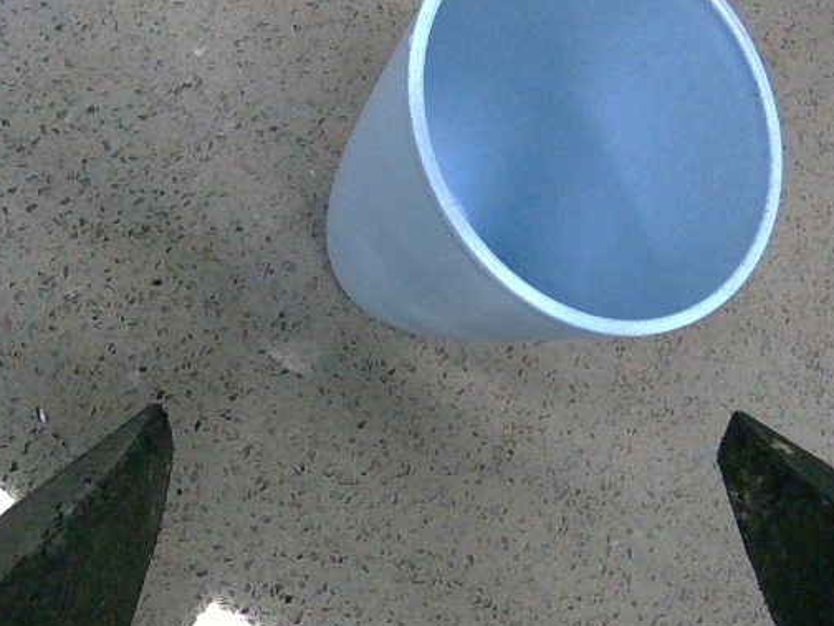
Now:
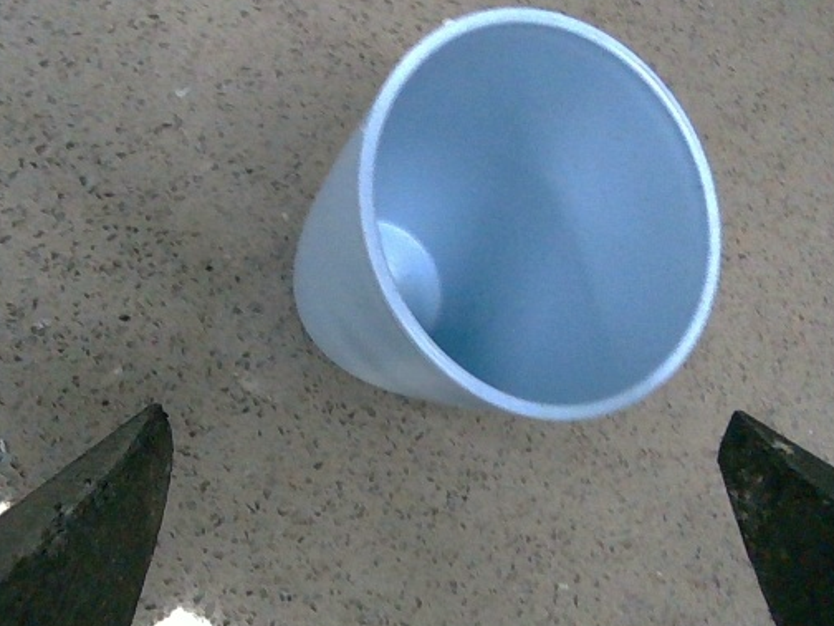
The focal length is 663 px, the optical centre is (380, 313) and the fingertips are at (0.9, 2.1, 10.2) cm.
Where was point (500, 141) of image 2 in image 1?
[536, 69]
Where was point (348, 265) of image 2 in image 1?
[398, 185]
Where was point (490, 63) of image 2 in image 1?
out of view
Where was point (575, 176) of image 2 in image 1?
[617, 100]
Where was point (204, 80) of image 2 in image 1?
[221, 37]
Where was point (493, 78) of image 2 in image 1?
out of view
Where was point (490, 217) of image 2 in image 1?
[527, 157]
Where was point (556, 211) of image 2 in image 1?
[598, 140]
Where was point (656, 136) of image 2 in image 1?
[705, 45]
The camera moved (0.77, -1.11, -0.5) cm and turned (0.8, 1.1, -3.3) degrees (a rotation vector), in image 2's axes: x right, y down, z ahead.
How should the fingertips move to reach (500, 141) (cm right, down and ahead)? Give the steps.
In image 1: (536, 69)
Lens distortion: small
Without the rotation = (536, 69) rotated by (-0.8, -1.1, 3.3) degrees = (535, 89)
Shift in y = 89 - 141 = -52 px
Pixels from centre = 89 - 313 = -224 px
Depth = (focal length * move down - pixels from centre * move ahead) / shift = (663 * (-1.11) - (-224) * (-0.5)) / (-52) = (-735.93 - 112) / (-52) = -847.93 / (-52) = 16.3 cm
Right of the camera = (x - centre x) * depth / focal length = (500 - 380) * 16.3 / 663 = 3.0 cm
Down from the camera = (y - centre y) * depth / focal length = (141 - 313) * 16.3 / 663 = -4.2 cm
Offset = (right, down, depth) - fingertips = (3.0, -4.2, 16.3) - (0.9, 2.1, 10.2) = (2.1, -6.3, 6.1) cm
Between the fingers? no
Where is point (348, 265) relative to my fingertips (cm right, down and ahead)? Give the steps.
In image 1: (398, 185)
Lens distortion: small
Without the rotation = (398, 185) rotated by (-0.8, -1.1, 3.3) degrees = (392, 196)
Shift in y = 196 - 265 = -69 px
Pixels from centre = 196 - 313 = -117 px
Depth = (focal length * move down - pixels from centre * move ahead) / shift = (663 * (-1.11) - (-117) * (-0.5)) / (-69) = (-735.93 - 58.5) / (-69) = -794.43 / (-69) = 11.5 cm
Right of the camera = (x - centre x) * depth / focal length = (348 - 380) * 11.5 / 663 = -0.6 cm
Down from the camera = (y - centre y) * depth / focal length = (265 - 313) * 11.5 / 663 = -0.8 cm
Offset = (right, down, depth) - fingertips = (-0.6, -0.8, 11.5) - (0.9, 2.1, 10.2) = (-1.5, -2.9, 1.3) cm
Between the fingers? no
